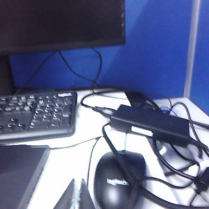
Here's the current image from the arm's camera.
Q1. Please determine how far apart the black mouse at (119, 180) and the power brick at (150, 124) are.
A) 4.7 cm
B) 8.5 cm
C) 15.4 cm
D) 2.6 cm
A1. C

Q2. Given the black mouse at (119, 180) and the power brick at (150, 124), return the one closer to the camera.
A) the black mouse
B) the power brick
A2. A

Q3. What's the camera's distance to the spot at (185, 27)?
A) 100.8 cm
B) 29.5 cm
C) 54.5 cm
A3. C

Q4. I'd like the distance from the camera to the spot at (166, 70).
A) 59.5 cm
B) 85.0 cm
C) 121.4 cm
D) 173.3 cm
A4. A

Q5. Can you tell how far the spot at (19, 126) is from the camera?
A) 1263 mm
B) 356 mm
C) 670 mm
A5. B

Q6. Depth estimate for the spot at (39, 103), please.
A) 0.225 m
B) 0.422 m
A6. B

